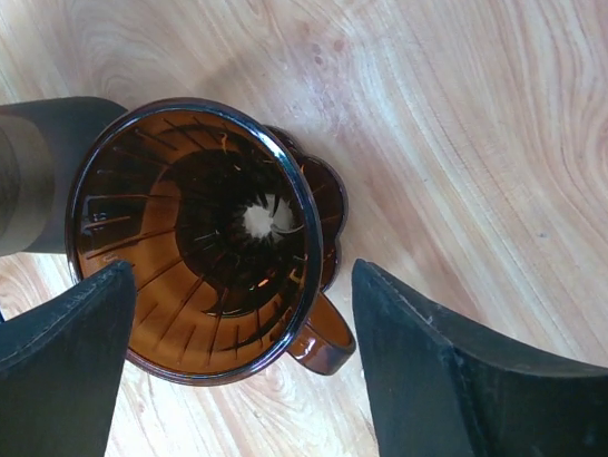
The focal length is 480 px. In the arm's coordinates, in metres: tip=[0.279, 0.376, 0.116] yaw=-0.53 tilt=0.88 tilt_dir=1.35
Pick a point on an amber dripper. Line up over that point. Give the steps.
Amber dripper: pixel (190, 173)
Where the gripper would land: (295, 246)
Error right in the image ≈ -0.046 m
Error up in the image ≈ 0.035 m
Image right, in the arm's axes = (cos(yaw), sin(yaw)) = (cos(-0.53), sin(-0.53)) = (0.863, -0.506)
Image up, in the arm's axes = (-sin(yaw), cos(yaw)) = (0.506, 0.863)
Move = error right · image right + error up · image up = -0.046 · (0.863, -0.506) + 0.035 · (0.506, 0.863) = (-0.022, 0.053) m
Goal = tip + move = (0.279, 0.376) + (-0.022, 0.053) = (0.257, 0.429) m
Distance to move = √((-0.022)² + 0.053²) = 0.057 m
Lined up already (within 0.02 m)? 0.057 ≥ 0.02, so no
